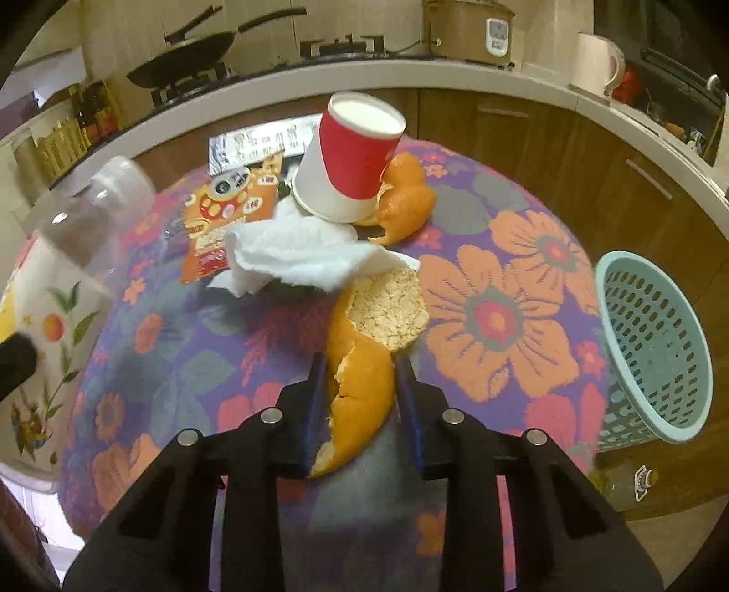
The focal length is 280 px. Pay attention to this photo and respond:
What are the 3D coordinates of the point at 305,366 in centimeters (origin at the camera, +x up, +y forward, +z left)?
(-3.9, 15.0, 3.2)

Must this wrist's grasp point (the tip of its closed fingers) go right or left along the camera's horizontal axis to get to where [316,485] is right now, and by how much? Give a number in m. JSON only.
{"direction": "left", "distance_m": 0.023}

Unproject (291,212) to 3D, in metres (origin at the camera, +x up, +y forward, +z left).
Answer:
(0.059, 0.187, 0.050)

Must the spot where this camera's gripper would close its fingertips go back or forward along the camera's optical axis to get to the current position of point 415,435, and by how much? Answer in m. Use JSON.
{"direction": "back", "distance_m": 0.055}

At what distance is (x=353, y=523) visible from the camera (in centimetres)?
9.7

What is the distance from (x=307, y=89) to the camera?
360 millimetres

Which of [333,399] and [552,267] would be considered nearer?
[333,399]

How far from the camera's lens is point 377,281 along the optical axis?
0.439 ft

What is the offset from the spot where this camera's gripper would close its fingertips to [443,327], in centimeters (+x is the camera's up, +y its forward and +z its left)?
(1.8, 2.9, -4.6)

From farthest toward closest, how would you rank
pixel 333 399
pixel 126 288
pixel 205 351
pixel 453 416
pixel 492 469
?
1. pixel 126 288
2. pixel 205 351
3. pixel 333 399
4. pixel 453 416
5. pixel 492 469

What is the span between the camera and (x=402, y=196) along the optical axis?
185 millimetres

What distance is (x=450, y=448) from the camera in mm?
68

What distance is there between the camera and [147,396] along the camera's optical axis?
5.52 inches

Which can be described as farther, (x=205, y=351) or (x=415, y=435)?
(x=205, y=351)

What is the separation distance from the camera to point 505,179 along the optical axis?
0.26 metres

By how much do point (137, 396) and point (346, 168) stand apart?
21.1 centimetres

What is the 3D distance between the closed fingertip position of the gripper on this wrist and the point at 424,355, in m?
0.04

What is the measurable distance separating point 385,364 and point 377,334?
0.01 m

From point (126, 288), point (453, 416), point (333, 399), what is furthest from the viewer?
point (126, 288)

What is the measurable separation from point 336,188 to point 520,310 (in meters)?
0.14

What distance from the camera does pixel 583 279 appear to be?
0.17 m

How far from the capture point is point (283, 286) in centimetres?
18.9

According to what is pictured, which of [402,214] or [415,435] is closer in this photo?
[415,435]

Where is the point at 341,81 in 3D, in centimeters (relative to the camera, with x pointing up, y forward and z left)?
(35.4, 36.2, 3.6)

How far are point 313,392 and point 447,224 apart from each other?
0.576 feet

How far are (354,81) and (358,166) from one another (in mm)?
344
